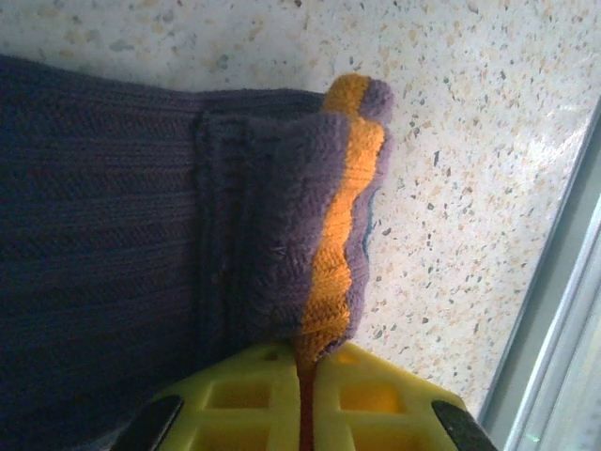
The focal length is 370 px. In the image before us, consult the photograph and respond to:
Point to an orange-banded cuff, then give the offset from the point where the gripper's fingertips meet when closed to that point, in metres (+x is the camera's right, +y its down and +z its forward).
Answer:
(343, 217), offset (0.007, -0.036, -0.021)

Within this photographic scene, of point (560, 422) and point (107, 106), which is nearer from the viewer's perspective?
point (107, 106)

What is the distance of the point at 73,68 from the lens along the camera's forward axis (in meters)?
0.075

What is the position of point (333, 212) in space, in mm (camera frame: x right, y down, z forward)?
(6, -2, 70)

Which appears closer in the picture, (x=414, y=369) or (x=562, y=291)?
(x=414, y=369)

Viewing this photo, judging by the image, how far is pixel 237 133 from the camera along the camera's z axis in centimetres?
7.7

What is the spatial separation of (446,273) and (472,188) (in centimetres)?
3.7

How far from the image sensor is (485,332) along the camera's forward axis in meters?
0.173

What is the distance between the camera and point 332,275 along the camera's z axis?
0.073 m

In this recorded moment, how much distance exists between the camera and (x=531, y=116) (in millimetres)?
161

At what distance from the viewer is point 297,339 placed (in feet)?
0.248

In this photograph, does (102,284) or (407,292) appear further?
(407,292)

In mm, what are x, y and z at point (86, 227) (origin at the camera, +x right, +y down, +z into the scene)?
(-41, 1, 70)

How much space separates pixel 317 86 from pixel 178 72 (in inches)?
1.53

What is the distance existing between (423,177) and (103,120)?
0.105 metres

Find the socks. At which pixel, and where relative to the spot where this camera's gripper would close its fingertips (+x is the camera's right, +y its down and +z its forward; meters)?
(113, 207), offset (-0.038, -0.038, -0.022)

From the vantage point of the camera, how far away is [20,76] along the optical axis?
0.207ft

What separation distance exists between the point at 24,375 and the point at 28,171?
0.127ft

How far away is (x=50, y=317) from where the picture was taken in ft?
0.227
